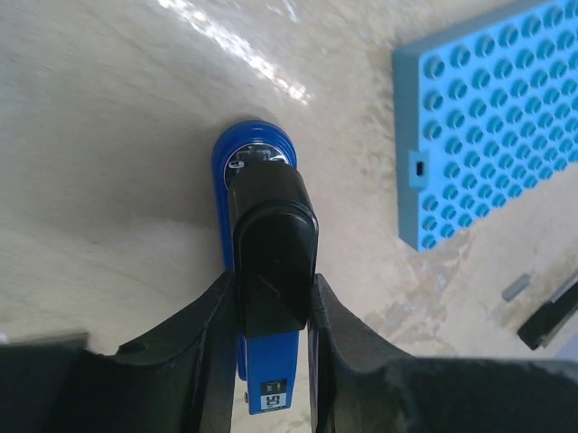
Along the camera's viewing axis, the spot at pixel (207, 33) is 0.130 metres out.
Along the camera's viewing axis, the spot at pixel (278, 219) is 0.111 metres out.
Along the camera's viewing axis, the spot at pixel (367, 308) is 0.272 metres out.
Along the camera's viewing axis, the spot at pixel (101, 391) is 0.036 metres out.
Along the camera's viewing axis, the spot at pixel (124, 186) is 0.143 metres out.
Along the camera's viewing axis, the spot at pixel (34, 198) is 0.130 metres out.
